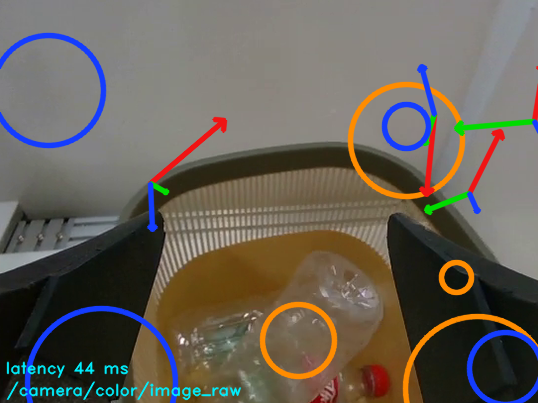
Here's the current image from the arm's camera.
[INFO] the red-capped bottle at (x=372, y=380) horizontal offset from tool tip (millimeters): right by 90
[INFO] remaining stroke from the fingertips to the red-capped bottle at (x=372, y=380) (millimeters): 10
